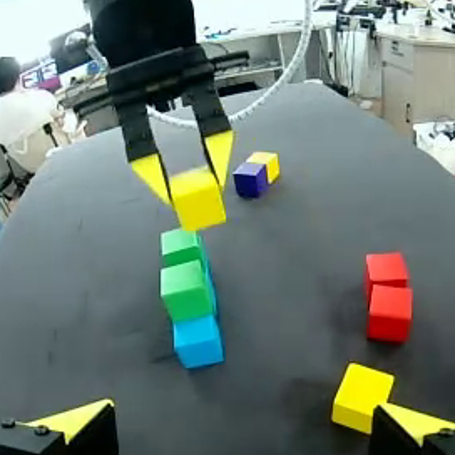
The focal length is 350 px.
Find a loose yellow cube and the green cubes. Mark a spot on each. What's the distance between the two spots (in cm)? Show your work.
Loose yellow cube: at (362, 397), depth ≈ 19.4 cm
Green cubes: at (184, 290), depth ≈ 24.0 cm
Difference across the image ≈ 12.7 cm
Depth difference = 24.0 − 19.4 = 4.6 cm
Straight-line distance = √(difference across the image² + depth difference²) = √(12.7² + 4.6²) = 13.5 cm
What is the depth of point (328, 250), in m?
0.333
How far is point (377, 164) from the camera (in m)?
0.436
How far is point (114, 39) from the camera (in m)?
0.183
